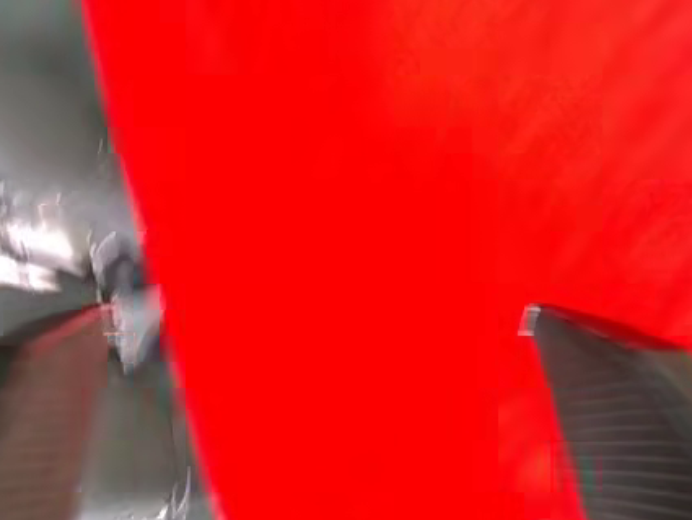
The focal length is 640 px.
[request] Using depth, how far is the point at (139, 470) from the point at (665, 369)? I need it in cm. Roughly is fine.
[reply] A string stretched from the point at (139, 470) to the point at (665, 369) would measure 33 cm.
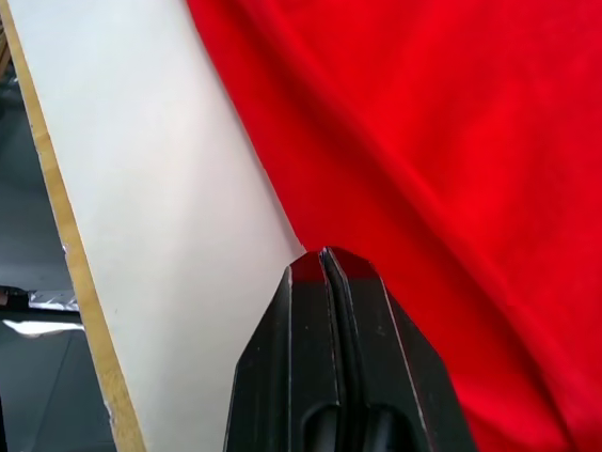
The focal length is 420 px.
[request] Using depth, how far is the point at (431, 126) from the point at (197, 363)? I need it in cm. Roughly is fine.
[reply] A string stretched from the point at (431, 126) to the point at (197, 363) would measure 10 cm.
